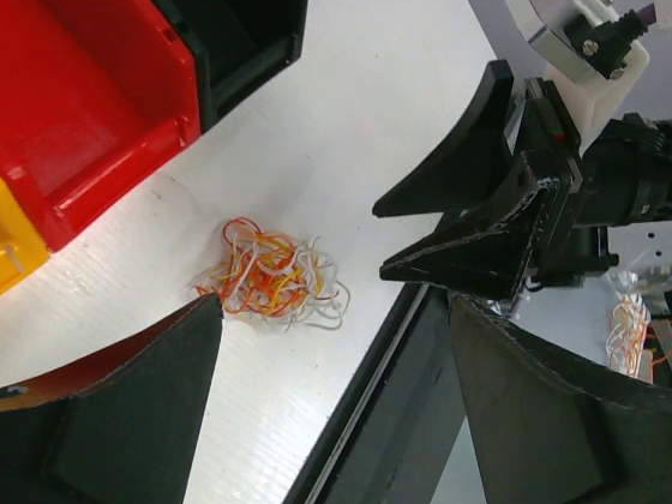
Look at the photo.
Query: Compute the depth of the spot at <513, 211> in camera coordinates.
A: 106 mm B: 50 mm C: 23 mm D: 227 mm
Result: D
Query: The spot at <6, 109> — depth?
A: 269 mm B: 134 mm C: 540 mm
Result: A
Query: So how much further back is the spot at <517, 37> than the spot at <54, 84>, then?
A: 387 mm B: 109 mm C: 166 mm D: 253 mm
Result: A
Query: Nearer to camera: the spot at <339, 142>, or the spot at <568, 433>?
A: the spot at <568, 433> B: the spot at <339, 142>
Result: A
